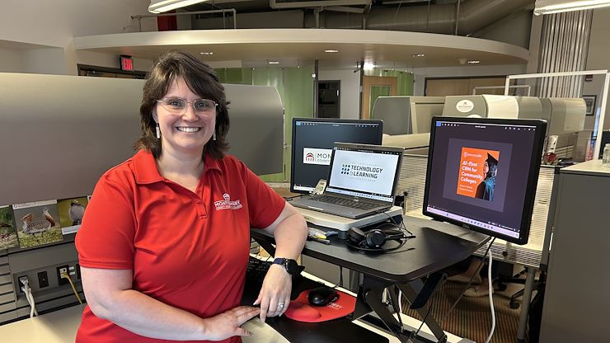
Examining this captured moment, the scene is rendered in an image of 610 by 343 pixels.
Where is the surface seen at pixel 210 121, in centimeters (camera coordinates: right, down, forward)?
(-28, -15, 111)

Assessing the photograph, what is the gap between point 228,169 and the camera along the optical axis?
1.25m

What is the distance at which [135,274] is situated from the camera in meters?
0.98

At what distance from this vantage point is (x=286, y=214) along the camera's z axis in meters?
1.30

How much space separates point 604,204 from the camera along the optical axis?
151 centimetres

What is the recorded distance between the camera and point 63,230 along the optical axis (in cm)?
128

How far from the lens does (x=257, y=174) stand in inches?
68.6

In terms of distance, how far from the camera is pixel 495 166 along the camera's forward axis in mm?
1141

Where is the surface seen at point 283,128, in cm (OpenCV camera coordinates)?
(-11, -21, 183)

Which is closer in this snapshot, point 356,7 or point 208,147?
point 208,147

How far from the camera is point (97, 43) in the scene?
5.20 m

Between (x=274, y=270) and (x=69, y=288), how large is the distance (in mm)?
765

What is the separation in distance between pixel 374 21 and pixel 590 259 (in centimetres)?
611

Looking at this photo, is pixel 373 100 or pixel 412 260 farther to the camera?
pixel 373 100

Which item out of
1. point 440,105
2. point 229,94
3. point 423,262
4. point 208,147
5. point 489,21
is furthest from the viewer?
point 489,21

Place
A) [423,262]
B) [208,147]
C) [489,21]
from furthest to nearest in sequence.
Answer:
[489,21] > [208,147] > [423,262]

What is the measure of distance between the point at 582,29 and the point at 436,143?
6.97 m

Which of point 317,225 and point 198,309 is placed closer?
point 198,309

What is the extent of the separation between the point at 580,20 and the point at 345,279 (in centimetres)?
690

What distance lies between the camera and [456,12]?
6344 mm

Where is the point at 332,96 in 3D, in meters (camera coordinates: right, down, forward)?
(0.57, -1.56, 7.79)

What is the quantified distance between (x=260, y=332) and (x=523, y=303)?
1.45 meters

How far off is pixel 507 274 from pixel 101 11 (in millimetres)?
6287
